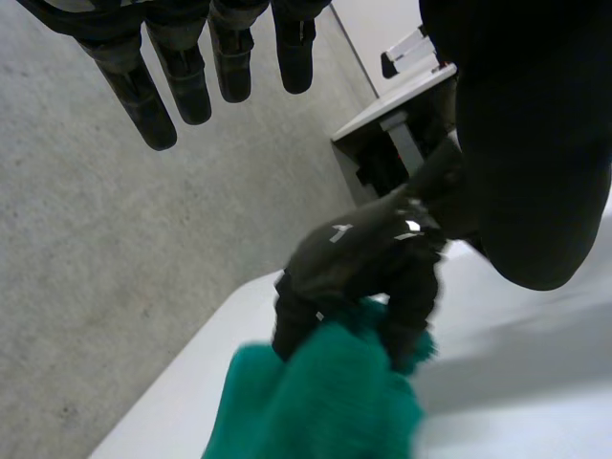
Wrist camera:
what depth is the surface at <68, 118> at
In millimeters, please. 728
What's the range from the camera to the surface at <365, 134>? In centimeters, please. 179.9
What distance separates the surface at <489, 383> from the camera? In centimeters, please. 29.4
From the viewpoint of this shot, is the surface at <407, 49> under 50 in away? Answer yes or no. no
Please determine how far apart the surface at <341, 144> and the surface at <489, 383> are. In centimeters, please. 160.0
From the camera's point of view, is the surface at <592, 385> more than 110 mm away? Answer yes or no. yes
